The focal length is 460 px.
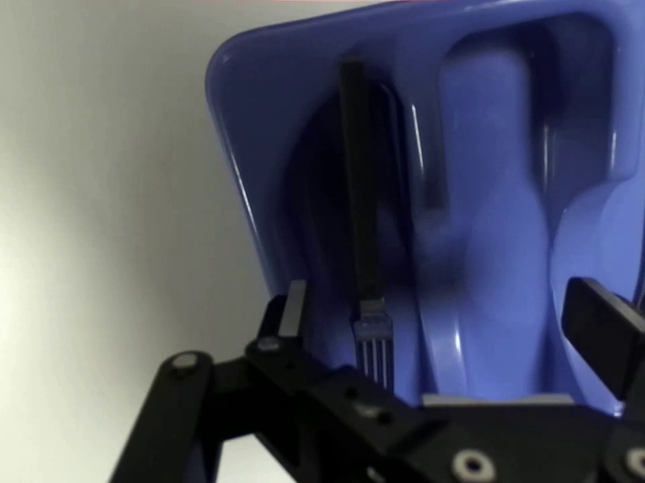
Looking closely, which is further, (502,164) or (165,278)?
(165,278)

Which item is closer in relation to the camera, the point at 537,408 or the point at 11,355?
the point at 537,408

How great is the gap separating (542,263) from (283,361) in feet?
0.533

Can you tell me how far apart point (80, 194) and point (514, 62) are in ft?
0.668

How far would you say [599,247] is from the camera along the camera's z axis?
0.214 meters

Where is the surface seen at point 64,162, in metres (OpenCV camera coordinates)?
(-0.118, -0.037, 0.219)

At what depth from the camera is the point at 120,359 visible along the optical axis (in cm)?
27.0

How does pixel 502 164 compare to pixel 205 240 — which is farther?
pixel 205 240

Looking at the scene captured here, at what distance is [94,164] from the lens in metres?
0.218

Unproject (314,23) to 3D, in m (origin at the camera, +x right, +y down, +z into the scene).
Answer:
(-0.002, -0.069, 0.146)

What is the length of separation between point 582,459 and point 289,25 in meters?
0.139

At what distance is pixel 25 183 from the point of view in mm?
225

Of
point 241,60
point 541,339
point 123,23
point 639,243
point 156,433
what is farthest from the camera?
point 541,339

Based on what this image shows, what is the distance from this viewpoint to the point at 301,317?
0.430ft

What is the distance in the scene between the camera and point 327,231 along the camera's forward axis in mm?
210

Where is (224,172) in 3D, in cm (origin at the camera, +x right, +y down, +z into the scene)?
(-4.5, -3.2, 21.6)

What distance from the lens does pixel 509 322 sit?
23.8cm

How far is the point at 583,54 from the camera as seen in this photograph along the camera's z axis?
0.506 feet

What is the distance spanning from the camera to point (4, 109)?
21.0 cm

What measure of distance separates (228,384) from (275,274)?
0.266ft

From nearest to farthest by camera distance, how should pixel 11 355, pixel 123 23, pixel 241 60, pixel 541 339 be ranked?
pixel 241 60 < pixel 123 23 < pixel 541 339 < pixel 11 355

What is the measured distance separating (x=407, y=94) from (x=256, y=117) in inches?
2.05

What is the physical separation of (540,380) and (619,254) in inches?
3.35
